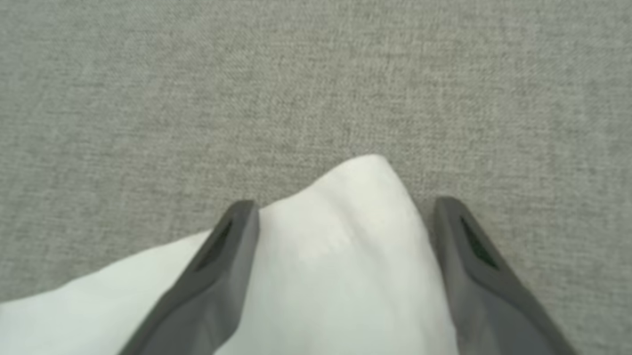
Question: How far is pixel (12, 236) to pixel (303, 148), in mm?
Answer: About 82 millimeters

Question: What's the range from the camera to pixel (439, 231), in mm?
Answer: About 98 millimeters

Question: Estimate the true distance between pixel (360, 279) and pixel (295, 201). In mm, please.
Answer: About 25 millimeters

